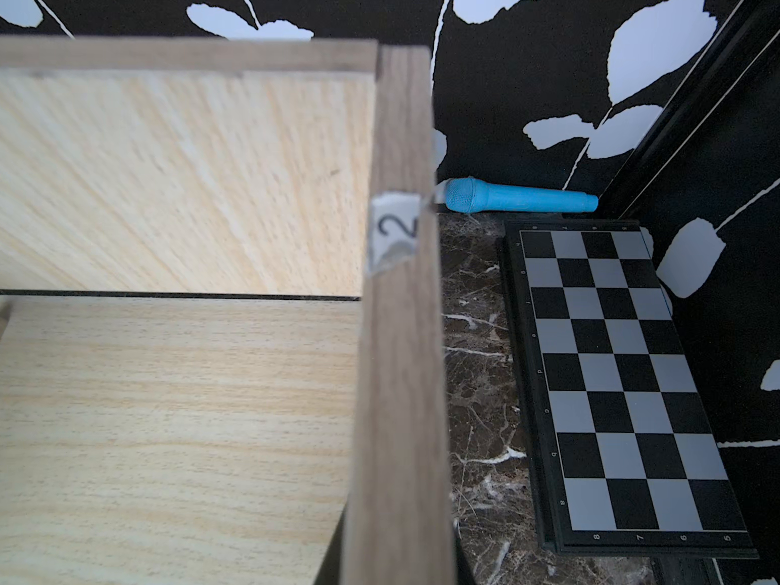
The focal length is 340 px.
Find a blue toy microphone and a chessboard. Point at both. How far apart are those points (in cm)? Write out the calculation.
Blue toy microphone: at (471, 194), depth: about 48.3 cm
Chessboard: at (633, 490), depth: about 32.4 cm
Offset across the image: about 33.3 cm
Depth offset = 48.3 - 32.4 = 15.9 cm
Straight-line distance = sqrt(offset across the image^2 + depth offset^2) = sqrt(33.3^2 + 15.9^2) = 36.9 cm
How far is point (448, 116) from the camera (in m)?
0.41
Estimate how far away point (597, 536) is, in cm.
31.0
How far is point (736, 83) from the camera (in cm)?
34.9
